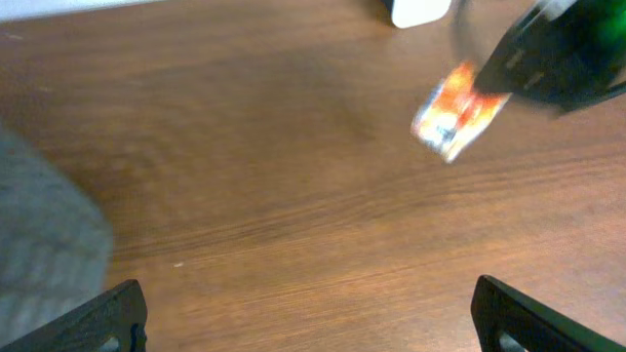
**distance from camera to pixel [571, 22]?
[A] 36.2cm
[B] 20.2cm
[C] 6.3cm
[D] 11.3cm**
B

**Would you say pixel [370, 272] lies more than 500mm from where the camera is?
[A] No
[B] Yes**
A

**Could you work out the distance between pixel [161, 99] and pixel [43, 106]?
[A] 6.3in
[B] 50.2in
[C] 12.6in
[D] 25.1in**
A

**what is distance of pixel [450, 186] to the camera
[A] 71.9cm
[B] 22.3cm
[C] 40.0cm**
C

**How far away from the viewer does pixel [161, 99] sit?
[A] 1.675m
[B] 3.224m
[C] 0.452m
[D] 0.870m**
C

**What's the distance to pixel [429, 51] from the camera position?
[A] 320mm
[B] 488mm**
B

